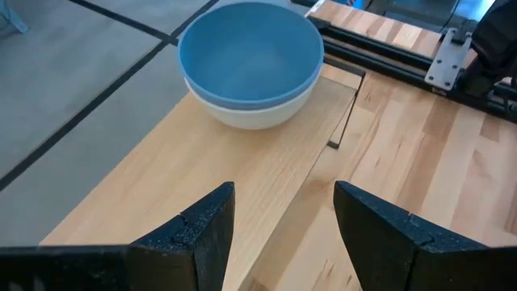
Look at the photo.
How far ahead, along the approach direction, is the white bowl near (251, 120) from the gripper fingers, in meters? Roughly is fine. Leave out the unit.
0.16
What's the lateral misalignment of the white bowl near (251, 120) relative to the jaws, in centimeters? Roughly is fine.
left 2
